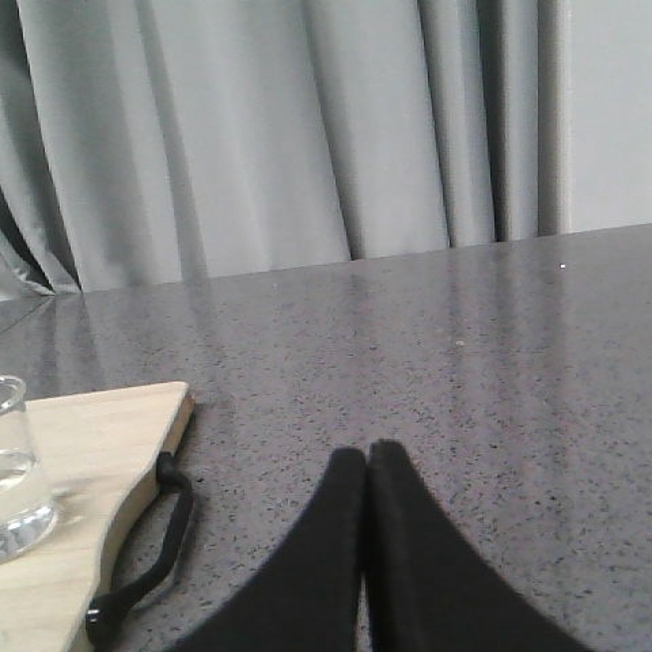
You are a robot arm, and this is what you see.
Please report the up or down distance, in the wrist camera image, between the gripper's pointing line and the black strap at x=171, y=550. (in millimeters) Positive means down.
+112
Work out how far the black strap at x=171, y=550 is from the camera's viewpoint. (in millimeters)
267
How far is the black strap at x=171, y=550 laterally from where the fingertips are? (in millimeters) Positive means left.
+80
